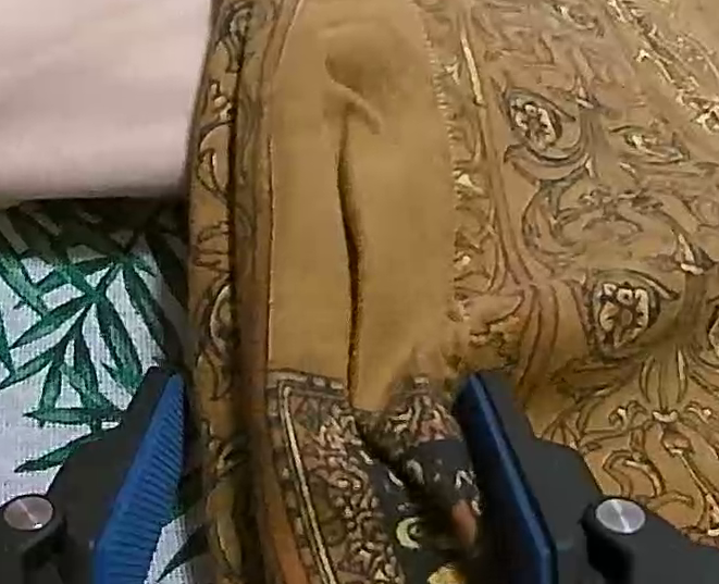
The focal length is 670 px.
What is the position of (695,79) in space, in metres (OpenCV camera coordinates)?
(0.122, -0.073, 0.212)

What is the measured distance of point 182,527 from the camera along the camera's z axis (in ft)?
0.344

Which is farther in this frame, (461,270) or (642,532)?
(461,270)

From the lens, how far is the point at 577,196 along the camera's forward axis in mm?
143

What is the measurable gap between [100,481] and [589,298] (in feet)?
0.301

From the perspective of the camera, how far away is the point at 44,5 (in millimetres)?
136

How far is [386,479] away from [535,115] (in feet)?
0.328

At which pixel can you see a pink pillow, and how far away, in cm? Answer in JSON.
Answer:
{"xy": [37, 58], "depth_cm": 12.9}

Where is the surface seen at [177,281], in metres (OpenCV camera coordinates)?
(-0.037, -0.002, 0.133)

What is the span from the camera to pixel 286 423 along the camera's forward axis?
0.094 m

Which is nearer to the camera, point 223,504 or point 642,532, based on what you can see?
point 642,532

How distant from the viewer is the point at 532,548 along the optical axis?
0.249 ft

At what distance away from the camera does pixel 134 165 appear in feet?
0.415

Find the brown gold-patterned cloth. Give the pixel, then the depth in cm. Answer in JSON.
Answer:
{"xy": [667, 166], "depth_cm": 16.3}

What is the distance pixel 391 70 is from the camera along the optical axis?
0.131m

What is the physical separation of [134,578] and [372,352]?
0.049 metres

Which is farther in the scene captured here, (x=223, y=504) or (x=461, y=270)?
(x=461, y=270)

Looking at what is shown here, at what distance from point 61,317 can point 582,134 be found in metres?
0.128

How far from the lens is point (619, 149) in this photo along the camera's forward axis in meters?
0.160
